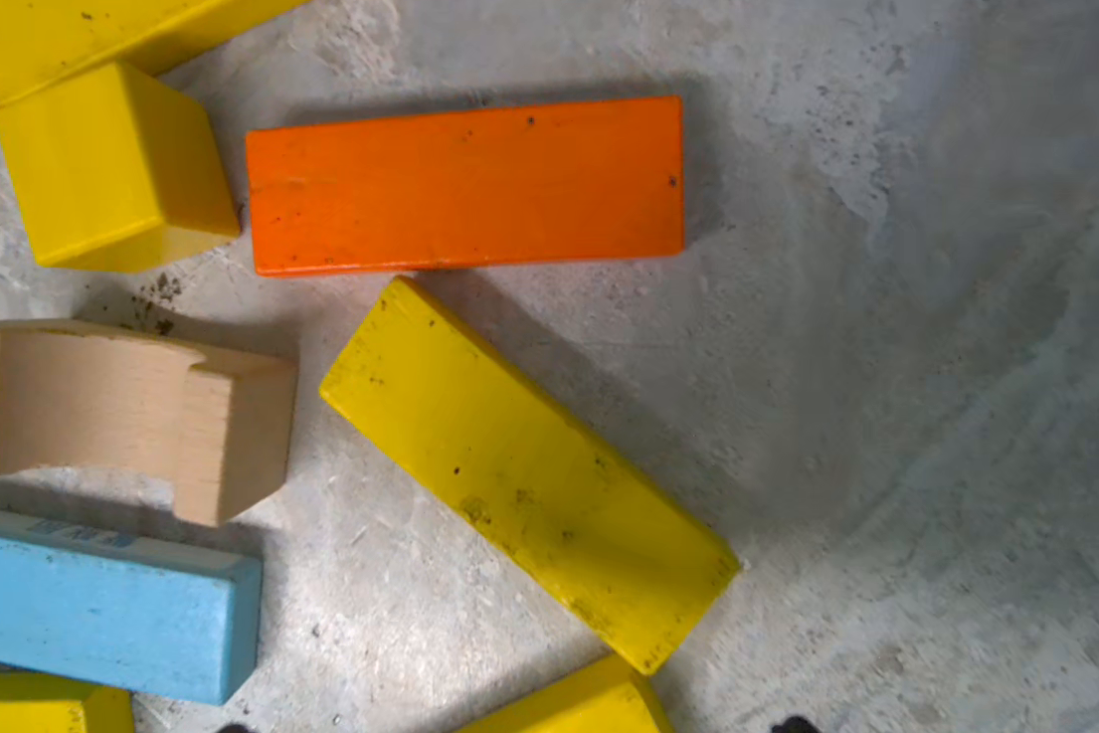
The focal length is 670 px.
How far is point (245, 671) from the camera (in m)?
0.160
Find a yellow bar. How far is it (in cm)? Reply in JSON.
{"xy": [636, 567], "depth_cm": 13.9}
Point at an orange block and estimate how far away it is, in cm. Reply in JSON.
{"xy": [543, 181], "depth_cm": 13.4}
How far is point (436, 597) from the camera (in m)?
0.159
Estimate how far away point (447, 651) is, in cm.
16.0
